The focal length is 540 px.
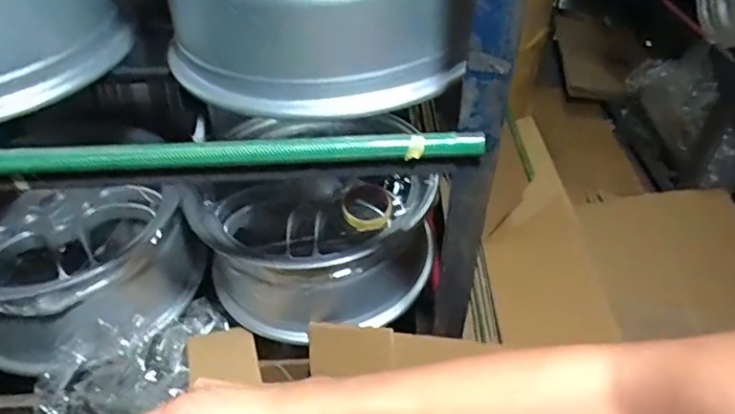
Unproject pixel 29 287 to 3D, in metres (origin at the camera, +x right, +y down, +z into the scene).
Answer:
(-0.549, 0.130, 0.876)

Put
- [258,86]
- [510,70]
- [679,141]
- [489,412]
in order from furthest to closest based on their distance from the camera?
1. [679,141]
2. [258,86]
3. [510,70]
4. [489,412]

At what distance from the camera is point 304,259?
897 millimetres

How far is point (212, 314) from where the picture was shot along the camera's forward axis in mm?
1068

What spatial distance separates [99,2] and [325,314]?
0.61 m

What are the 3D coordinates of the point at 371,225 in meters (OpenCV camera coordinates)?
(0.007, 0.031, 0.909)

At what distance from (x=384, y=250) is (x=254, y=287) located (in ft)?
0.81

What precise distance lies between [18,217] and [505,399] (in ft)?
3.27

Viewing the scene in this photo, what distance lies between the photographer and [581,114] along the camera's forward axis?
2658mm

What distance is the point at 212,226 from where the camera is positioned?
3.184 ft

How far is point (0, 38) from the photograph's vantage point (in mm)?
740

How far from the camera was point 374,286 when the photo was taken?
976 mm

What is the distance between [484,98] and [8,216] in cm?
95.2

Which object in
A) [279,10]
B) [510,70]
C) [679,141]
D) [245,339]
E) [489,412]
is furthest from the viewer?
[679,141]

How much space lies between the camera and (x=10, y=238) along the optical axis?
93.2cm

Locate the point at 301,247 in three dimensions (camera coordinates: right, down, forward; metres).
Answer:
(-0.110, 0.068, 0.907)

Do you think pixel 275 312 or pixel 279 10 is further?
pixel 275 312

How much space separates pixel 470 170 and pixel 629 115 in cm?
234.3

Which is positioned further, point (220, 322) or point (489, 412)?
point (220, 322)

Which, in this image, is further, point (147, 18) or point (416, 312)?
point (416, 312)

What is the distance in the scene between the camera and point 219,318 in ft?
3.50

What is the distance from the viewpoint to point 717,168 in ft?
6.87

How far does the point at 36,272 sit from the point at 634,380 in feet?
3.02
